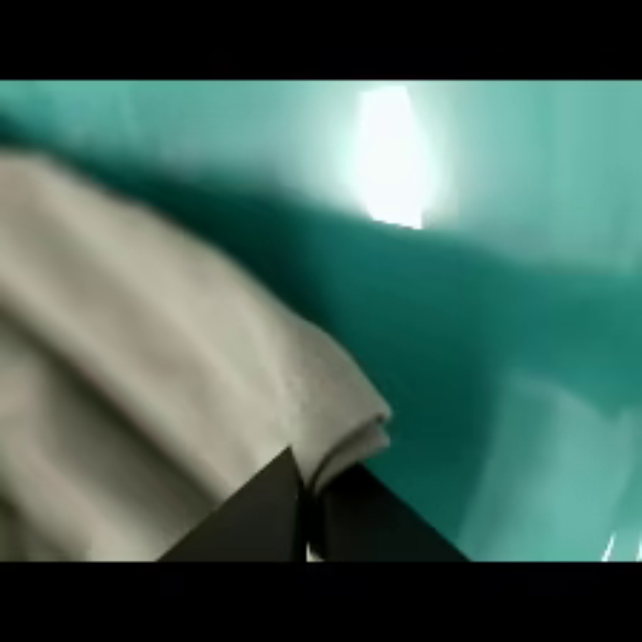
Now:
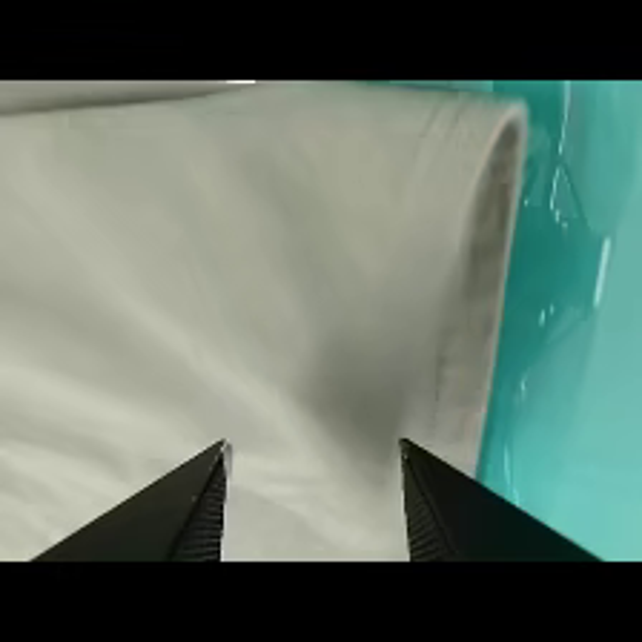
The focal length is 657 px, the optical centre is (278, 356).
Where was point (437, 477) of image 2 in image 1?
on the gripper
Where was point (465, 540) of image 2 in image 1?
on the gripper
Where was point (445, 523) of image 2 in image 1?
on the gripper
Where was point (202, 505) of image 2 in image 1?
on the gripper
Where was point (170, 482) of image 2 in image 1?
on the gripper
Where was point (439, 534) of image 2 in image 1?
on the gripper
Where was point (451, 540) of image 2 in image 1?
on the gripper
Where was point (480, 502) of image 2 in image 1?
on the gripper
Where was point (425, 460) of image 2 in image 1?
on the gripper
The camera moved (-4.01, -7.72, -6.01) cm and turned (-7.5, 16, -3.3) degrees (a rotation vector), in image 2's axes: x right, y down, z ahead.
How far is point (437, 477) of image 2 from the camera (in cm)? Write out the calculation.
In image 1: it moves with the camera, so can't triangulate
Depth: about 16.5 cm
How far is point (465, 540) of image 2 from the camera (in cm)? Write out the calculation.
In image 1: it moves with the camera, so can't triangulate
Depth: about 13.7 cm
